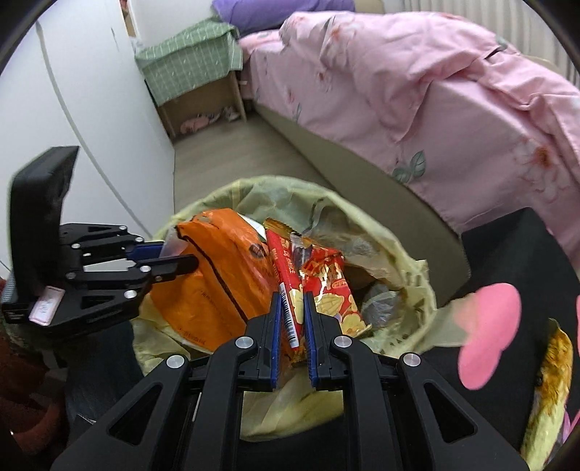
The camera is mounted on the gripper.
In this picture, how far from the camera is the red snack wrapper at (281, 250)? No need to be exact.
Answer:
5 inches
